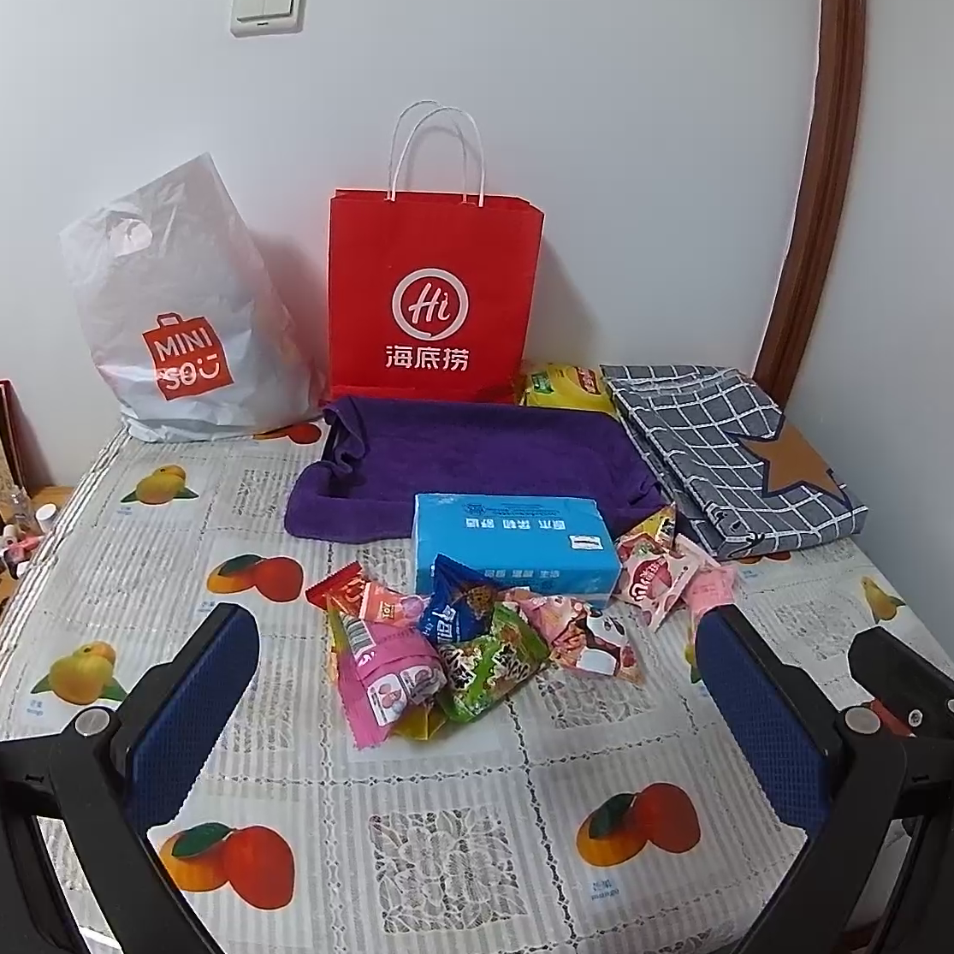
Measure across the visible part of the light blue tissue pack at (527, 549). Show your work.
Physical size ~ 15.3 cm
Endpoints: (414, 542), (616, 555)
Apparent size = sqrt((616 - 414)**2 + (555 - 542)**2) = 202 px
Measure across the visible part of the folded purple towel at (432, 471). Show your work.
Physical size ~ 34.9 cm
Endpoints: (302, 471), (653, 471)
Apparent size = 653 - 302 = 351 px
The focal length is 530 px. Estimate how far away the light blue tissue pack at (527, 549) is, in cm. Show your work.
Distance = focal length * physical size / apparent size = 530 * 15.3 / 202 = 40.1 cm
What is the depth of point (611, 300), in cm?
70.8
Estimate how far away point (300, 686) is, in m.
0.321
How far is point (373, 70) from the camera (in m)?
0.487
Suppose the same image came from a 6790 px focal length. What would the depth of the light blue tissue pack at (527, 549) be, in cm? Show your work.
Distance = focal length * physical size / apparent size = 6790 * 15.3 / 202 = 514.3 cm
